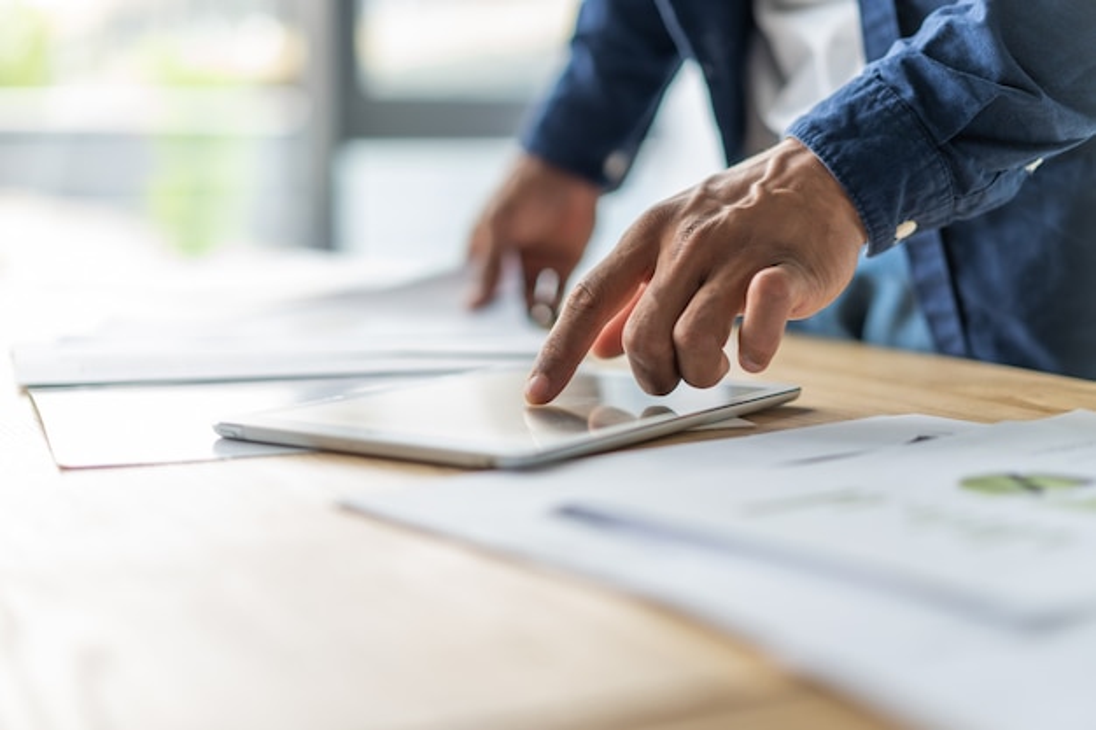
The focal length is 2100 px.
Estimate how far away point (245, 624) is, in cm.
67.3
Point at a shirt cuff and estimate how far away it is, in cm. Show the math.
Position in the image: (881, 160)
Opposite edges: (832, 95), (928, 228)
Apparent size = sqrt((928 - 832)^2 + (228 - 95)^2) = 164 px
Real size: about 7.7 cm
Depth = focal length * real size / apparent size = 2100 * 7.7 / 164 = 98.6 cm
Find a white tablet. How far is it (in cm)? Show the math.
Position in the image: (499, 419)
Opposite edges: (216, 429), (793, 398)
Apparent size = sqrt((793 - 216)^2 + (429 - 398)^2) = 578 px
Real size: about 24.7 cm
Depth = focal length * real size / apparent size = 2100 * 24.7 / 578 = 89.7 cm
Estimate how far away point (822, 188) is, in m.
0.965
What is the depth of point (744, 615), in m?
0.659
